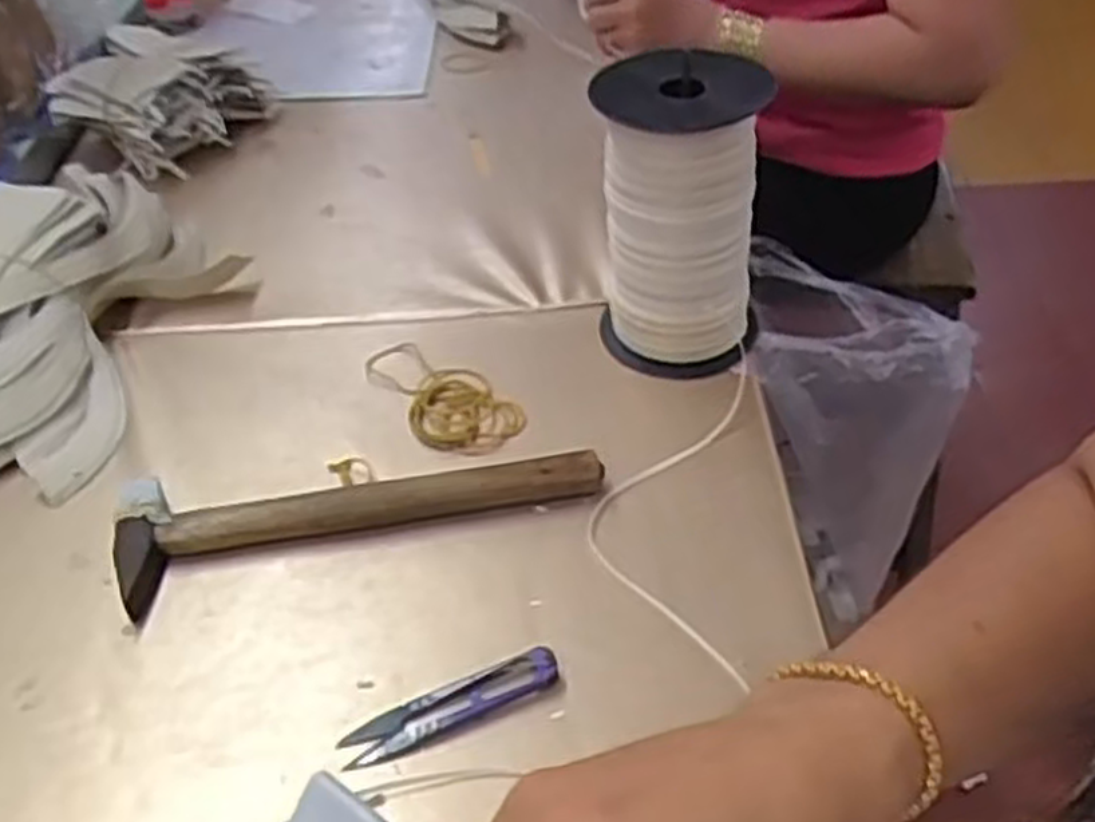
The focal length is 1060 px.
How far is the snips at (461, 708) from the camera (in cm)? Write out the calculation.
Edges: (343, 766), (558, 667)
Physical span ≈ 10.6 cm
Span in the image = √((558 − 343)² + (766 − 667)²) = 237 px
Distance = focal length × physical span ÷ span in the image = 1060 × 10.6 ÷ 237 = 47.4 cm
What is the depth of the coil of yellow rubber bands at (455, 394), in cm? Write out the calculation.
Edges: (378, 350), (497, 448)
Physical span ≈ 9.2 cm
Span in the image = √((497 − 378)² + (448 − 350)²) = 154 px
Distance = focal length × physical span ÷ span in the image = 1060 × 9.2 ÷ 154 = 63.3 cm
